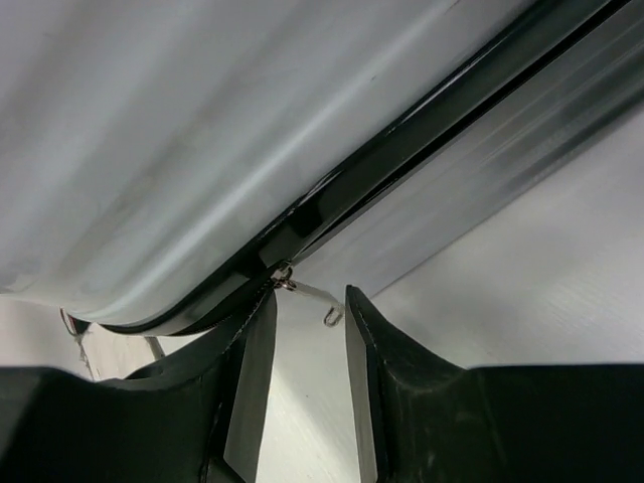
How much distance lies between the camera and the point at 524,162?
7.36 inches

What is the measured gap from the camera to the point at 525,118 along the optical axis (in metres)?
0.156

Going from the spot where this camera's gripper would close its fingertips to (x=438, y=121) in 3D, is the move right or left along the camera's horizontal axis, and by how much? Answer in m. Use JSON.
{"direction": "right", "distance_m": 0.038}

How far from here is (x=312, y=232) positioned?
5.22 inches

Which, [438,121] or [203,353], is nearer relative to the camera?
[203,353]

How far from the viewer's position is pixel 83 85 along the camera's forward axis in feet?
0.264

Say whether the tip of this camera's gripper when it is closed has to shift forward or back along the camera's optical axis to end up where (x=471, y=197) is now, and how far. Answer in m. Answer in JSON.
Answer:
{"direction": "forward", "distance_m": 0.043}

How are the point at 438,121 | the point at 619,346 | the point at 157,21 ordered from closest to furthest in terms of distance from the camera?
the point at 157,21
the point at 438,121
the point at 619,346

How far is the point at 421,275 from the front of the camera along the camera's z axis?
243 mm

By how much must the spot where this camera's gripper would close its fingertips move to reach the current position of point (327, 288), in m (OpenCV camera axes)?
(0.007, 0.003, 0.054)

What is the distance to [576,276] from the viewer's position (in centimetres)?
19.6

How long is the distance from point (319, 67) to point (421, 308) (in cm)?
17.5

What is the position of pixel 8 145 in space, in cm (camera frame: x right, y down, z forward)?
(-6.7, -2.1, 8.4)

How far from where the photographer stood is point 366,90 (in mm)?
102

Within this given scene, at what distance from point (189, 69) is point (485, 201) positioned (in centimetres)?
16.5

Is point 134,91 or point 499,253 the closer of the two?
point 134,91

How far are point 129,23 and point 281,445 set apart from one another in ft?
0.859

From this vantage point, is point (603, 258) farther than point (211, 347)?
Yes

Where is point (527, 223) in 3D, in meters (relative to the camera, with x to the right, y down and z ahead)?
(0.111, -0.011, 0.216)

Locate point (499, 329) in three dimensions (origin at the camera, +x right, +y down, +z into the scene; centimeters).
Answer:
(9.3, 4.5, 21.0)

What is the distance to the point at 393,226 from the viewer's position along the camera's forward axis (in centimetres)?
18.1

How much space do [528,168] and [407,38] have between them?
0.128 metres

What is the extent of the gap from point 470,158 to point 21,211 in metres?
0.152

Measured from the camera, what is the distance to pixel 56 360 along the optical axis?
0.483 m

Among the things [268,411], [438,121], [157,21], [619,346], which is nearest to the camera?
[157,21]

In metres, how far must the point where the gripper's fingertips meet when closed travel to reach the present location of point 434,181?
0.070
